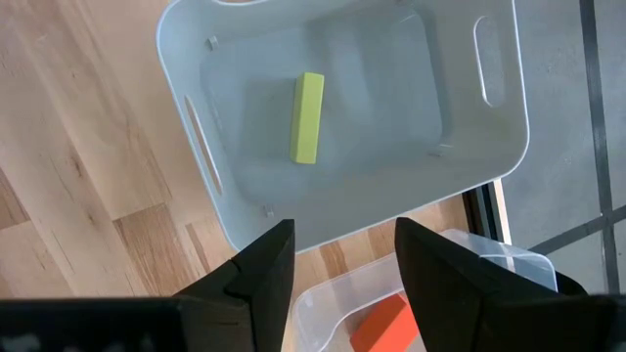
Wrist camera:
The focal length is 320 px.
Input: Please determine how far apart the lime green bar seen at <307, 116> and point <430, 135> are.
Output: 11.7 cm
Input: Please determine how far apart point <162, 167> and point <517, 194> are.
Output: 152.4 cm
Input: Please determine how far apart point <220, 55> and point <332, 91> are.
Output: 8.6 cm
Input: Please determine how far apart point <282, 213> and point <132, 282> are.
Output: 12.5 cm
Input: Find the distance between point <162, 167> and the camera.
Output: 22.9 cm
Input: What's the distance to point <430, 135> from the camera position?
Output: 27.2 cm
